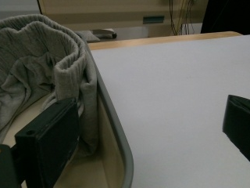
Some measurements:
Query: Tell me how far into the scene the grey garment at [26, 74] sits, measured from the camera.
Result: 23.7 cm.
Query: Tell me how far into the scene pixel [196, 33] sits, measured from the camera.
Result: 175.4 cm.
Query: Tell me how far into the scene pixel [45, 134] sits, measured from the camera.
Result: 6.4 cm.
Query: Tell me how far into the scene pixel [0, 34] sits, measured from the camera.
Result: 19.6 cm.
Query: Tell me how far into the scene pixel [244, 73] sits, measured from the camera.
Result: 35.9 cm.
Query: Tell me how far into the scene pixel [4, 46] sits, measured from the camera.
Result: 20.6 cm.
